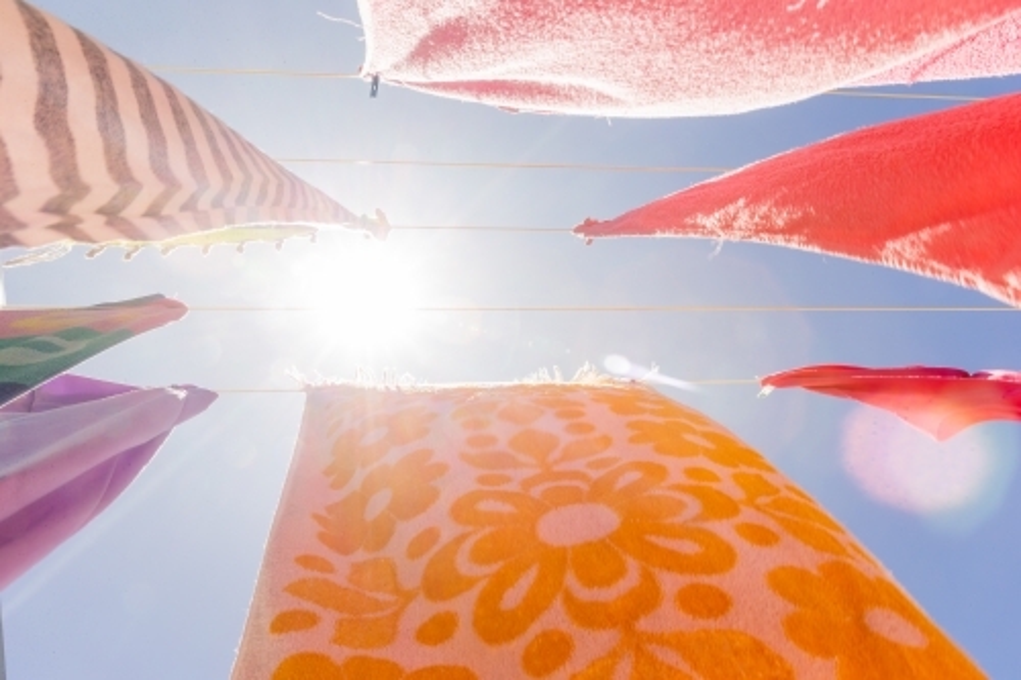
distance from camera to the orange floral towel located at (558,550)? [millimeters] 1019 mm
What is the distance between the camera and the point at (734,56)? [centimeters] 108.5 cm
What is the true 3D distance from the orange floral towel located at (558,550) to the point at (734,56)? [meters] 0.571 m
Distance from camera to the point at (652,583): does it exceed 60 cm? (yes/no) yes
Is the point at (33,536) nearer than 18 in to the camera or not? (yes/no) no
